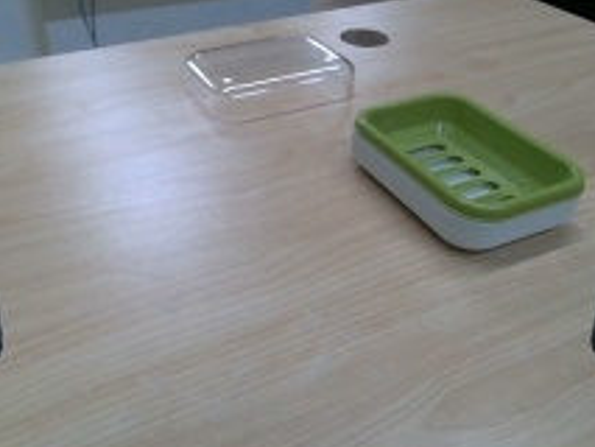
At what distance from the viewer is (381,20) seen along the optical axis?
665 mm

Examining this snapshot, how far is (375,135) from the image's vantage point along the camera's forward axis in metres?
0.39

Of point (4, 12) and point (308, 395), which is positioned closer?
point (308, 395)

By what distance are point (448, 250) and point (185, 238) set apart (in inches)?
6.08

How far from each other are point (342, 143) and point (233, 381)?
226 mm

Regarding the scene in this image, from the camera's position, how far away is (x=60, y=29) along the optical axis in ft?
4.95

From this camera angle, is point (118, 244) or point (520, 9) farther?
point (520, 9)

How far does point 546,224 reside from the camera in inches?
14.40

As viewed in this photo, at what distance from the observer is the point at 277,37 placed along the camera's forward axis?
0.57m

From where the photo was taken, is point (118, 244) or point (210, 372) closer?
point (210, 372)

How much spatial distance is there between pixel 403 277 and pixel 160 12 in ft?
4.64

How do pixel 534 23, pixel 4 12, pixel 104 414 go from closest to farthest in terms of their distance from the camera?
pixel 104 414 < pixel 534 23 < pixel 4 12

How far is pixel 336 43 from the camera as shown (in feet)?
2.00

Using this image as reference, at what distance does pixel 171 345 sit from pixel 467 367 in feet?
0.47

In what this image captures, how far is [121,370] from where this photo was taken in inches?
11.08

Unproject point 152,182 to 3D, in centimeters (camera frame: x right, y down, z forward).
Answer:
(-9.9, -2.7, 40.3)

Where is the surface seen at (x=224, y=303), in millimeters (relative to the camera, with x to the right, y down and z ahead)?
(-39, 42, 321)

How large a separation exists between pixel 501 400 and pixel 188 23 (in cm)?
150.4

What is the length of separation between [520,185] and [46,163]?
0.32 m

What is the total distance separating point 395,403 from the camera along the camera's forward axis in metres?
0.28

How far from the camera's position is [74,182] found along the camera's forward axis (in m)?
0.40

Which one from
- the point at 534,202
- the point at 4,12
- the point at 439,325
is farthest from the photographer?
the point at 4,12

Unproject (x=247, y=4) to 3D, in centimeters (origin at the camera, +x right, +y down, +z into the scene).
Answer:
(-13.9, -59.2, 162.6)
